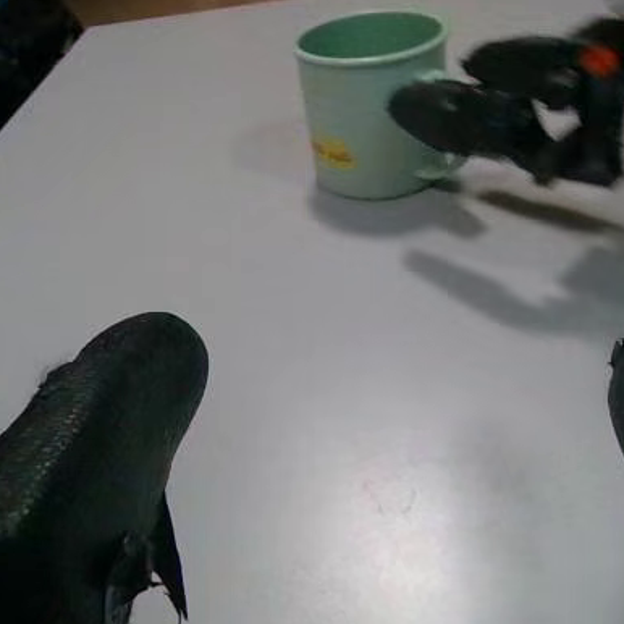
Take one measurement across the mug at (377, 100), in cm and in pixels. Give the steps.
Actual size ≈ 10.5 cm
Endpoints: (367, 13), (390, 198)
Size in pixels = √((390 − 367)² + (198 − 13)²) = 186 px
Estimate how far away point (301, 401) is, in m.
0.26
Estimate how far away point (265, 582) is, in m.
0.20
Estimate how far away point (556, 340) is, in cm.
27.0
